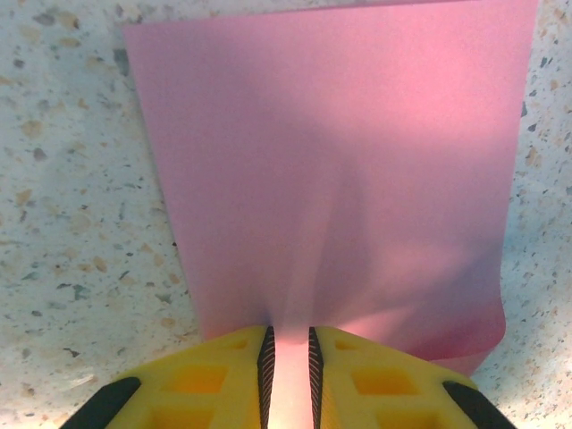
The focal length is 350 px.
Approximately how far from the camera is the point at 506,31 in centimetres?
8.5

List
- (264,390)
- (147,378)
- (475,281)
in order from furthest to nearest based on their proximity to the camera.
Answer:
(475,281) → (264,390) → (147,378)

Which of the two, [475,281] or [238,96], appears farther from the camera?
[475,281]

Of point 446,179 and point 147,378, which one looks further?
point 446,179

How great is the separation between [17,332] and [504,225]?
0.132 metres

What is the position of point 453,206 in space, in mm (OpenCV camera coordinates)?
(48, -2, 99)

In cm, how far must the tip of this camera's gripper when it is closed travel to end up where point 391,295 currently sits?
3.3

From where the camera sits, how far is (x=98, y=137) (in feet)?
0.210

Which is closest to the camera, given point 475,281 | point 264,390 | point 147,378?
point 147,378

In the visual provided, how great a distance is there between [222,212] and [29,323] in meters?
0.046

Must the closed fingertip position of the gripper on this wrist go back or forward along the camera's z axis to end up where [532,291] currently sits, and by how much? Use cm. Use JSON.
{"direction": "forward", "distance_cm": 3.3}

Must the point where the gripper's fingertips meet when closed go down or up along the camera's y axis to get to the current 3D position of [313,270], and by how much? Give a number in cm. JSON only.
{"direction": "up", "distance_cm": 2.0}

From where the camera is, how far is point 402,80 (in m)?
0.081

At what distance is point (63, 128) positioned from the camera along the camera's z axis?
6.2cm

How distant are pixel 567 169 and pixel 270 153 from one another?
99 mm

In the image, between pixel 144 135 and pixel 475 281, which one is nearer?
pixel 144 135

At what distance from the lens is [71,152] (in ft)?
0.208

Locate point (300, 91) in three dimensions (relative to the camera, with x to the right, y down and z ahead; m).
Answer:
(0.003, -0.026, 0.074)

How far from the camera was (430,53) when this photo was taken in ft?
0.264

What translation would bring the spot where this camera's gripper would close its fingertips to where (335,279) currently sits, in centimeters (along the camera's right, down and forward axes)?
(1.2, -1.7, 0.1)

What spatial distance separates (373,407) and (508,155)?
3.22 inches

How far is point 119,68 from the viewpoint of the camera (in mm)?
62

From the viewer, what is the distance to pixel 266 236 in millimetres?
83

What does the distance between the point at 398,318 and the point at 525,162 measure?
0.199 ft

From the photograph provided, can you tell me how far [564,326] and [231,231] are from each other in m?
0.147

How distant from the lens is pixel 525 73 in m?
0.092

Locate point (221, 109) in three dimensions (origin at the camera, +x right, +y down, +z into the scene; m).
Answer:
(-0.013, -0.021, 0.070)
